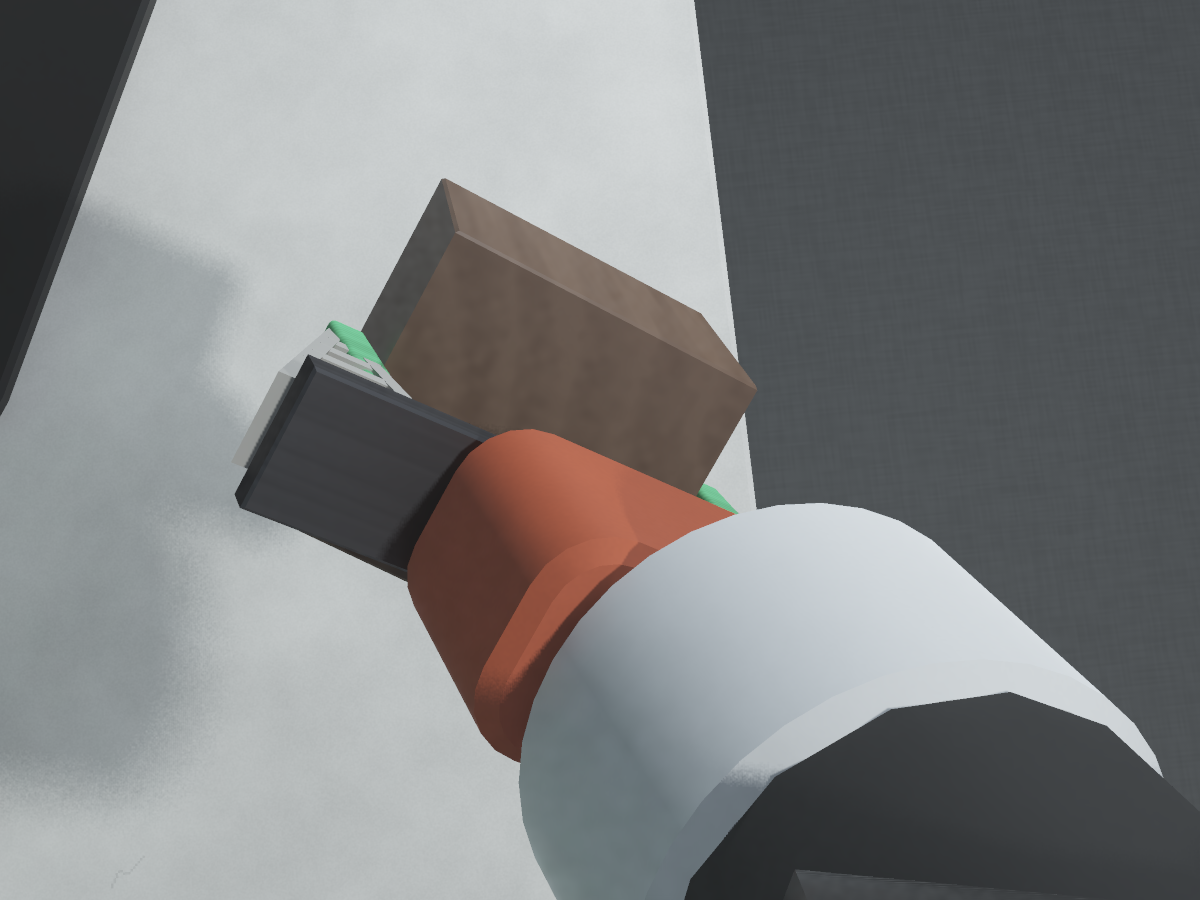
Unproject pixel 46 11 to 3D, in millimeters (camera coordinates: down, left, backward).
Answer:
(-152, 192, -687)

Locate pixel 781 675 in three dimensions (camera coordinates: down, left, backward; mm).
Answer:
(25, -20, -221)

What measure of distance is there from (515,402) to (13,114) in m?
0.395

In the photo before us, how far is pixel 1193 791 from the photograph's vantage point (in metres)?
1.367

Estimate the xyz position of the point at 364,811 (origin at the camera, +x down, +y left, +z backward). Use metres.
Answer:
(0.114, 0.074, -0.625)

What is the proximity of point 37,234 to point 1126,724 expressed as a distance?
513 millimetres

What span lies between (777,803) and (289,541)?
454mm

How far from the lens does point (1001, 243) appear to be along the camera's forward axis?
57.95 inches

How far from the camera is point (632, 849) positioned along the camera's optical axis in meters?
0.222

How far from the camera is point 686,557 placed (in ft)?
0.815

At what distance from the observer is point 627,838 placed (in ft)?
0.735

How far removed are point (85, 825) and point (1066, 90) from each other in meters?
1.092

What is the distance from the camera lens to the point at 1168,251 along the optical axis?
147.0cm

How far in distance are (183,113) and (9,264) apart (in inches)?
3.15

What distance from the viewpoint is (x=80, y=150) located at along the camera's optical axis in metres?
0.674

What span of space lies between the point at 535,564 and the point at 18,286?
1.477 feet

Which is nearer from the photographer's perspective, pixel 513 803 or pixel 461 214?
pixel 461 214

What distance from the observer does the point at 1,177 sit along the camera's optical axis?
67.1 cm

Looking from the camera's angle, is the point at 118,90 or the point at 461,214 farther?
the point at 118,90

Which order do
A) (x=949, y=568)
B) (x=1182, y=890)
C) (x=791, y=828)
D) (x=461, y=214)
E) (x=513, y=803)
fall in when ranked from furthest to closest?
(x=513, y=803) > (x=461, y=214) > (x=949, y=568) > (x=791, y=828) > (x=1182, y=890)

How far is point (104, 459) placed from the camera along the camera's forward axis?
2.151 ft

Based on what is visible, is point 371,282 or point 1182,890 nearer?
point 1182,890

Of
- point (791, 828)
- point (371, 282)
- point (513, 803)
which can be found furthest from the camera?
point (371, 282)
